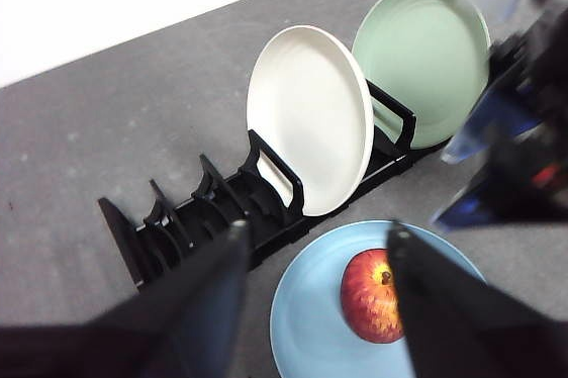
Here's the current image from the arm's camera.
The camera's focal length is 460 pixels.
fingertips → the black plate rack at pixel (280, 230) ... 0.36m
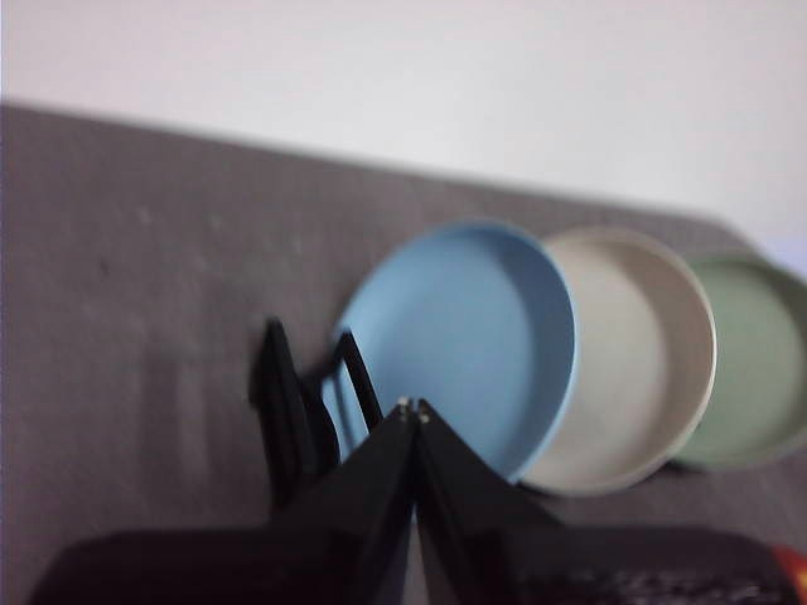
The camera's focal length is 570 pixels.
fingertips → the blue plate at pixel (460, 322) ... 0.28m
